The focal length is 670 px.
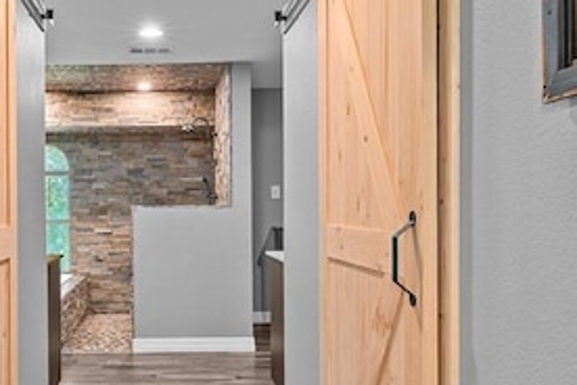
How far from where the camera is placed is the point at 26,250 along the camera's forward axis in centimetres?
283

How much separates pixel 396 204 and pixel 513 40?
0.57 m

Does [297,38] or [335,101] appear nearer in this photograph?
[335,101]

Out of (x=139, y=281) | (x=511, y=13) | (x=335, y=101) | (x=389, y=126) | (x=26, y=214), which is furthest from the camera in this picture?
(x=139, y=281)

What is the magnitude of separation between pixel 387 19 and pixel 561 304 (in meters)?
0.94

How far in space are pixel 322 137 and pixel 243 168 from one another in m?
3.23

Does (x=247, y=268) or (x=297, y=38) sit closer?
(x=297, y=38)

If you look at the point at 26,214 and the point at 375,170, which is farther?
the point at 26,214

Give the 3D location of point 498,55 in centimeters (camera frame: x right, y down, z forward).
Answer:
(41, -28, 146)

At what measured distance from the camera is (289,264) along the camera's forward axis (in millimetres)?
3502

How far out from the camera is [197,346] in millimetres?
5385

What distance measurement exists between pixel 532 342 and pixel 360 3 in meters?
1.19

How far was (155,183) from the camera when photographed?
25.3ft

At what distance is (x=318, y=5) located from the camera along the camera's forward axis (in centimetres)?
257

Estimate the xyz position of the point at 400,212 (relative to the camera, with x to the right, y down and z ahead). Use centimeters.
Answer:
(27, 5, 182)

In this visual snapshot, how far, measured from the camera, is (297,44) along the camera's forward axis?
10.6 ft

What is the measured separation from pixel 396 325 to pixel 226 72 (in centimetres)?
436

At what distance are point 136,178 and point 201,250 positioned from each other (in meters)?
2.54

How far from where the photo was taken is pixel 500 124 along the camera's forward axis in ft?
4.77

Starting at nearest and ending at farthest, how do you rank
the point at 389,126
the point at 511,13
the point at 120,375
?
the point at 511,13, the point at 389,126, the point at 120,375

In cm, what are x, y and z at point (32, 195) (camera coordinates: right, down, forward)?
(-119, 1, 296)

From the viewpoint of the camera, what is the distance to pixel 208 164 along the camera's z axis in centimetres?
775

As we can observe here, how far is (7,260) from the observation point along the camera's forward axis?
7.34ft
